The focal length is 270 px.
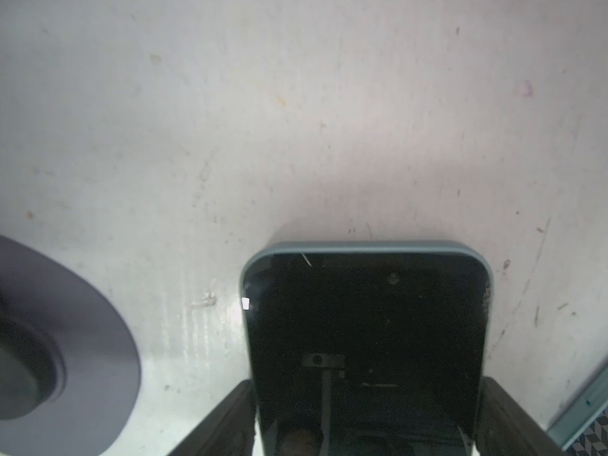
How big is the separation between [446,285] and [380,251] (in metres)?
0.021

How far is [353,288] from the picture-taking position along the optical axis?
75 millimetres

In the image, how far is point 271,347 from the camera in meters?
0.084

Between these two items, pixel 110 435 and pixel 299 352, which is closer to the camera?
pixel 299 352

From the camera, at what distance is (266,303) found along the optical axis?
0.081 meters

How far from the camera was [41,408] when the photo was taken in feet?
0.379

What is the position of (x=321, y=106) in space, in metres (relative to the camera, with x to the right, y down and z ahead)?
(0.006, -0.031, 0.076)

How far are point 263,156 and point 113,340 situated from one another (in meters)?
0.080

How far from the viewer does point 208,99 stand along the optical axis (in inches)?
3.24

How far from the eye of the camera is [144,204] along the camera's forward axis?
0.303 feet

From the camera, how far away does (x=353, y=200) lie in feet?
0.260

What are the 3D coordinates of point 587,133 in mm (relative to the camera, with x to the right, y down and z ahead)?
(78, -25, 62)

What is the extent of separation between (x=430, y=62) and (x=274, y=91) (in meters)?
0.042

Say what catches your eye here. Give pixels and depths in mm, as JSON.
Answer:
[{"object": "table", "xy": [321, 114], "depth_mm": 76}, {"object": "teal-cased phone", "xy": [365, 324], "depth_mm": 77}]

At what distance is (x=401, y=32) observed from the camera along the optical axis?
0.069 metres

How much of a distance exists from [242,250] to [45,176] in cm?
6.0
